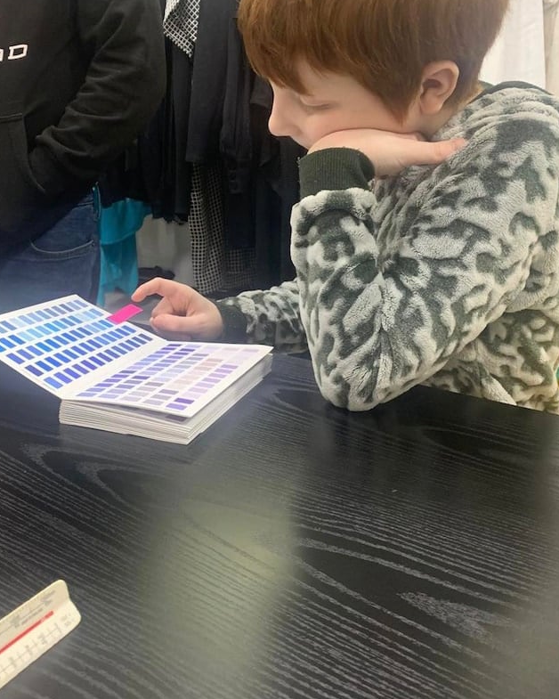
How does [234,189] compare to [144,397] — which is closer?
[144,397]

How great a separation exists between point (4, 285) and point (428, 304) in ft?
3.08

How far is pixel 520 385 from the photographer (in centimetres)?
69

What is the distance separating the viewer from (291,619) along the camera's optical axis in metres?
0.36

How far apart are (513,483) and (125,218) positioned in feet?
5.62

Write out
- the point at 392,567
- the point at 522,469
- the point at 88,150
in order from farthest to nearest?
the point at 88,150 > the point at 522,469 > the point at 392,567

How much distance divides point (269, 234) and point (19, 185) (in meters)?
0.74

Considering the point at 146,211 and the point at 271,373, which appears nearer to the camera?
the point at 271,373

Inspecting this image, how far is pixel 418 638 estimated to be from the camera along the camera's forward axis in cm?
35

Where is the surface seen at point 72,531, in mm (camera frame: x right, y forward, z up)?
(-133, 440, -116)

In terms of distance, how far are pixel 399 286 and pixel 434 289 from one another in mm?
32

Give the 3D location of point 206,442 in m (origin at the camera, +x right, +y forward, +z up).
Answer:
(-0.06, 0.56, -0.08)

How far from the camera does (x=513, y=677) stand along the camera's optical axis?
32 cm

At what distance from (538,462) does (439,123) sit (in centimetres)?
34

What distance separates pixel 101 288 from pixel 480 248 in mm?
1637

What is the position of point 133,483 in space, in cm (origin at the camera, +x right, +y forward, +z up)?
(-11, 50, -10)

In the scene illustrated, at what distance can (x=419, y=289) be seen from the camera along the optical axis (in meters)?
0.57

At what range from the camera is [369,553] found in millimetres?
419

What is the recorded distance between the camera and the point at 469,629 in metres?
0.36

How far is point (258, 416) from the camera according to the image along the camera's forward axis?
0.61m

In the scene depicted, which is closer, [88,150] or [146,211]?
[88,150]

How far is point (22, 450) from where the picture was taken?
1.81ft

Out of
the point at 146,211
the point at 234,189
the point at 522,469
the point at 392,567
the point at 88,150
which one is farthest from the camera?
the point at 146,211
